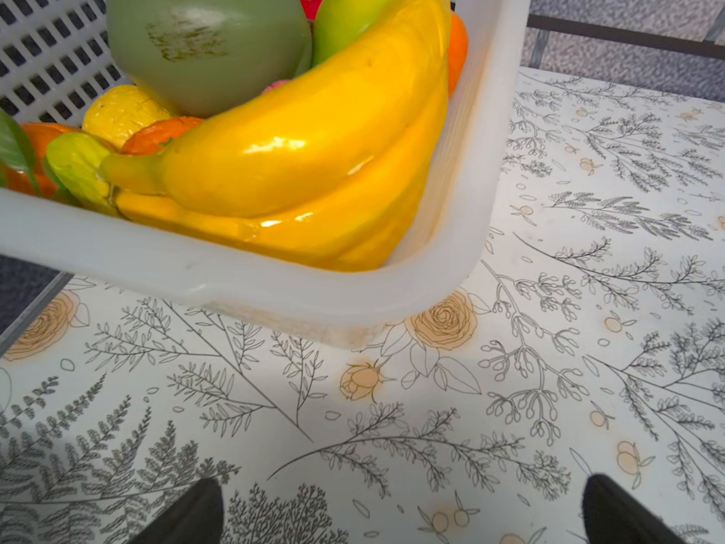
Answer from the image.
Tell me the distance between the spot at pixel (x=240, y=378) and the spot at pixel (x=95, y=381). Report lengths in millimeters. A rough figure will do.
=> 67 mm
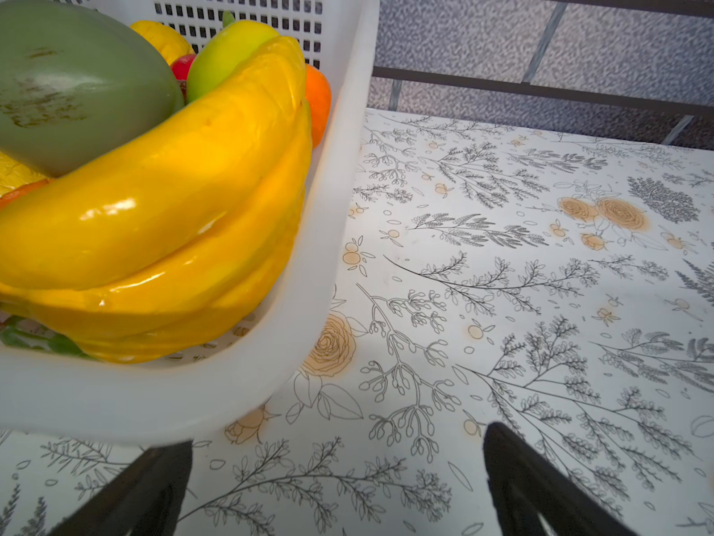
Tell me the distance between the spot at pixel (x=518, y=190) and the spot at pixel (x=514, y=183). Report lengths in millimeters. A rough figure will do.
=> 8 mm
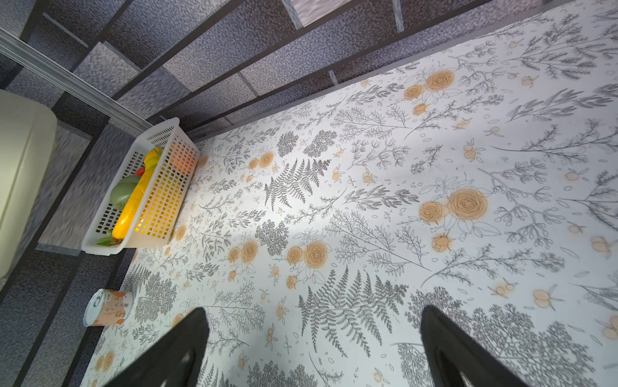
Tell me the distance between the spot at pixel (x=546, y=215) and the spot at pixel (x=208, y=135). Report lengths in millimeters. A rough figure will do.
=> 780 mm
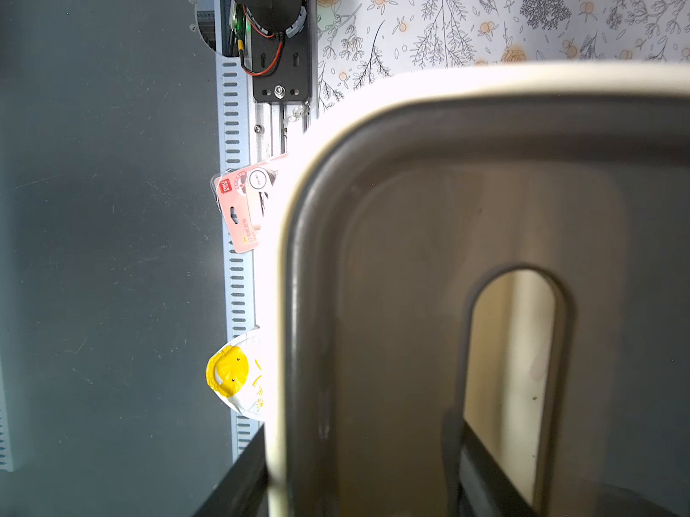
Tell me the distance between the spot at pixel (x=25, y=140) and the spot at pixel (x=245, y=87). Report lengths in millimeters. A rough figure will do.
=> 305 mm
